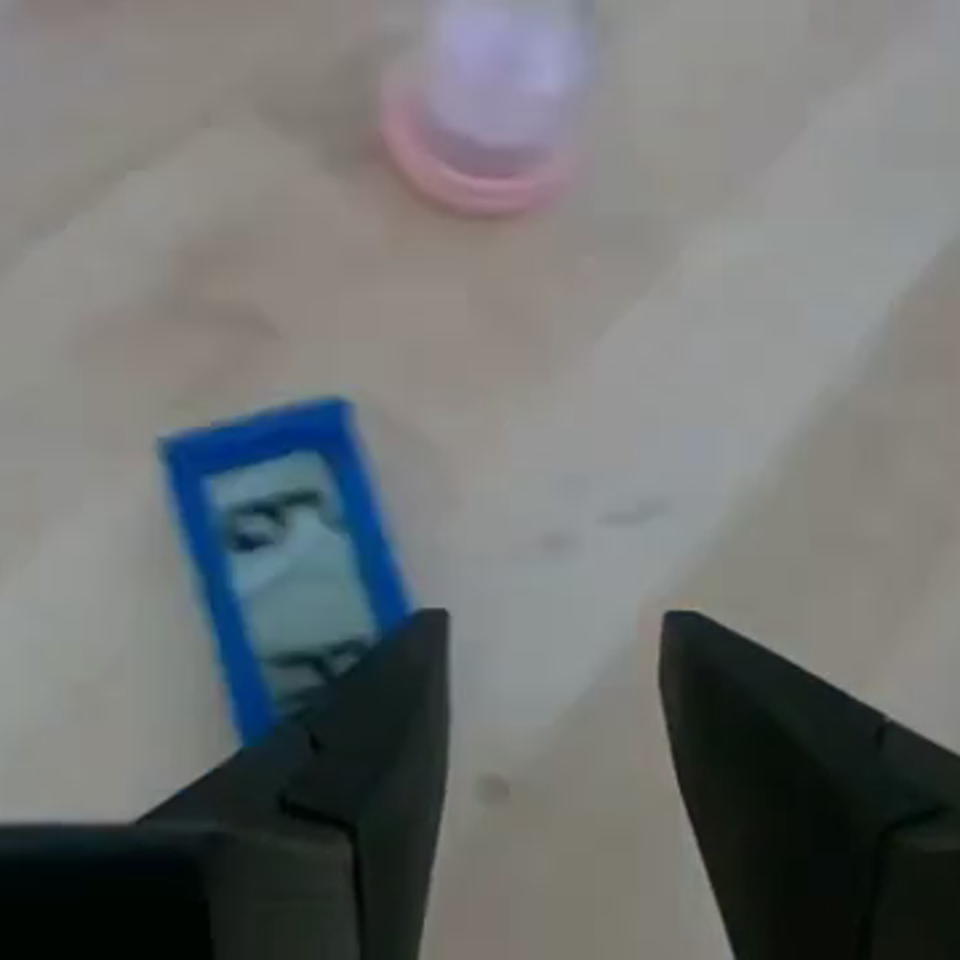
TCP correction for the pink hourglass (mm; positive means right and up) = (-8, 71)
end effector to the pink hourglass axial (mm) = 95
